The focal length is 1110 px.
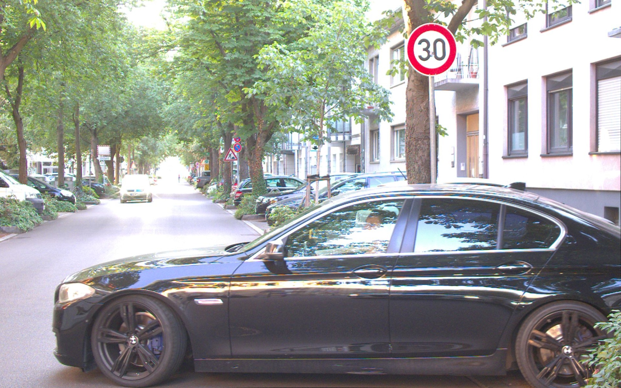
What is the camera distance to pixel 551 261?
293 inches

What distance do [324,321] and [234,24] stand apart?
3141cm

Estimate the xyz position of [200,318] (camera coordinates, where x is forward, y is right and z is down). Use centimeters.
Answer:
(760, -74, 88)

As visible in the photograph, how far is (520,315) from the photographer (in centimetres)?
745

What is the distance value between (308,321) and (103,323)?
4.97 ft

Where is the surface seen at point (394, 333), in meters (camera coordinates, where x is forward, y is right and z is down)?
(7.56, 0.59, 0.97)

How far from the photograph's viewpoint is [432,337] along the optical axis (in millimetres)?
7541

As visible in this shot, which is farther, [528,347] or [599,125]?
[599,125]

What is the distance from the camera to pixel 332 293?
7519mm

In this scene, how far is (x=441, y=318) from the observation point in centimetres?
746

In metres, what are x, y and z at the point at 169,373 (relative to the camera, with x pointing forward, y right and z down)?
(7.71, -0.97, 1.27)

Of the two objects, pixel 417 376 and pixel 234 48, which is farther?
pixel 234 48

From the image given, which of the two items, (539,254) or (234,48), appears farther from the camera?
(234,48)

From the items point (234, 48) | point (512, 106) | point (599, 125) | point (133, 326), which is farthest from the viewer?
point (234, 48)

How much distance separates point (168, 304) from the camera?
25.2 feet

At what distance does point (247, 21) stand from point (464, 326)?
3429cm

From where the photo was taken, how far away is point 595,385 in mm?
7330

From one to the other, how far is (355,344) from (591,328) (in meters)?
1.59

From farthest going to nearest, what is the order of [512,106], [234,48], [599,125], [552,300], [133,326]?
[234,48] > [512,106] > [599,125] > [133,326] > [552,300]

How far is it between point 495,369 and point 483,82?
25.7 metres

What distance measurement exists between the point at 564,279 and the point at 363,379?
1.54 m

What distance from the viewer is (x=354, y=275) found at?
7.59 meters

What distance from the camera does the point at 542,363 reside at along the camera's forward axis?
7.57 m
